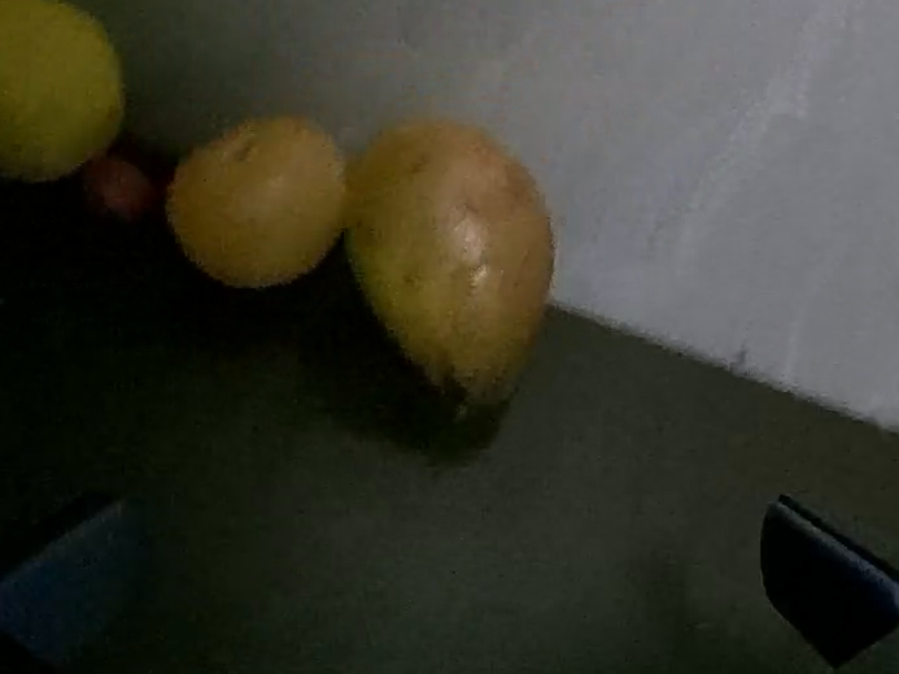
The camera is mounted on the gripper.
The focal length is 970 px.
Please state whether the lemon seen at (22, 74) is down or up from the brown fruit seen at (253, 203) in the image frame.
up

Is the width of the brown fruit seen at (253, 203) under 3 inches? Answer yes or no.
yes

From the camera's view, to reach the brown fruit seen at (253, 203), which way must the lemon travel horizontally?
right

